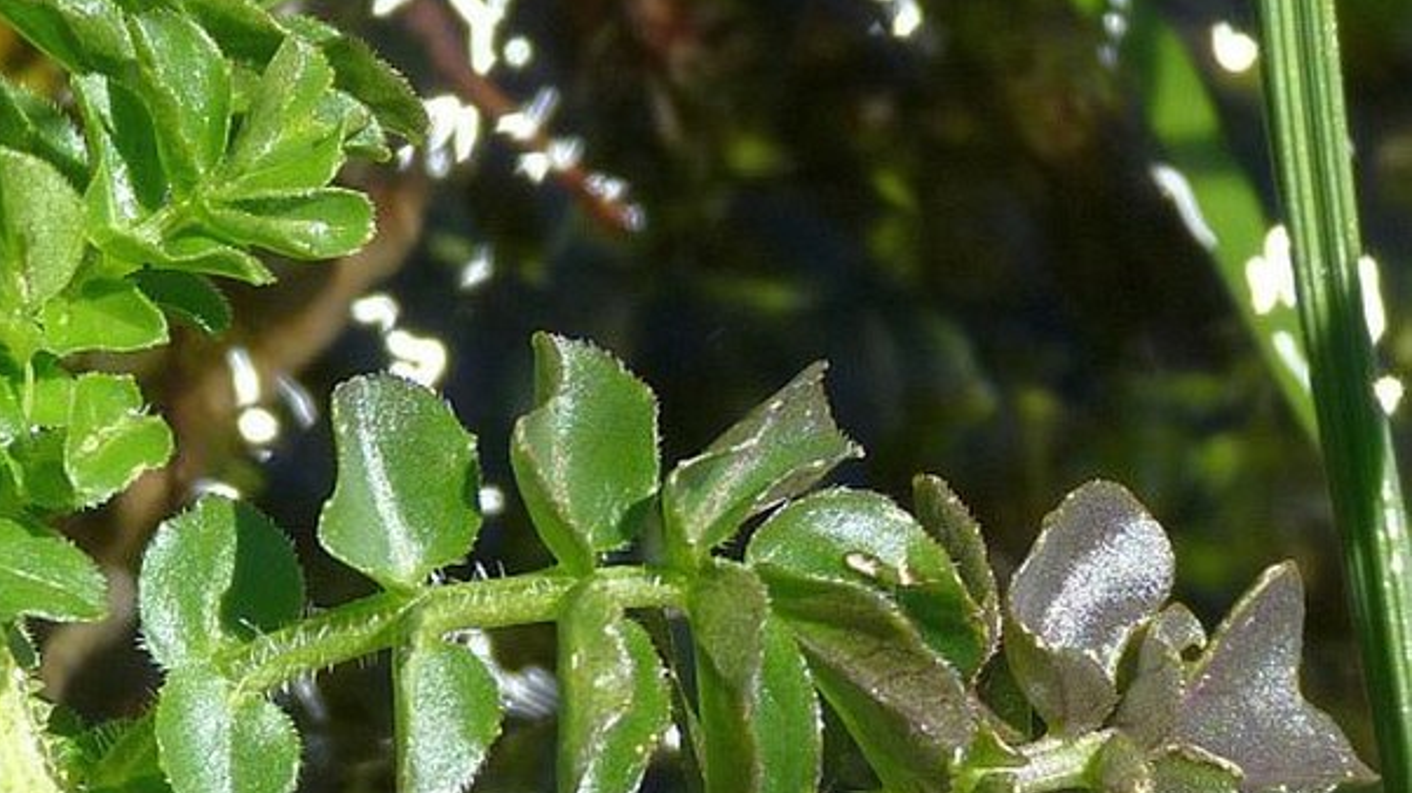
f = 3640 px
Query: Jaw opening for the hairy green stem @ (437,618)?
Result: 0.2 cm
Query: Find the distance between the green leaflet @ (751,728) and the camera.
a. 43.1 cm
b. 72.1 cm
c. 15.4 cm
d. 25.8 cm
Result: c
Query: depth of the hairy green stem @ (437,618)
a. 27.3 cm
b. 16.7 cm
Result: b
